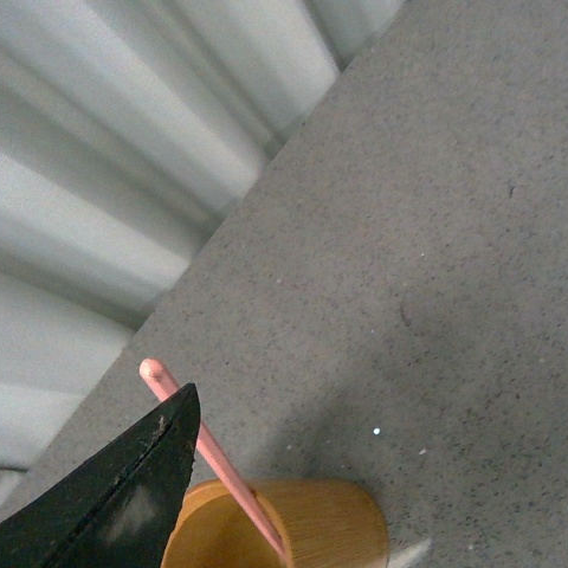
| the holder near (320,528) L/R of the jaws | left |
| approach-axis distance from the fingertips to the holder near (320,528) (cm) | 6.6 |
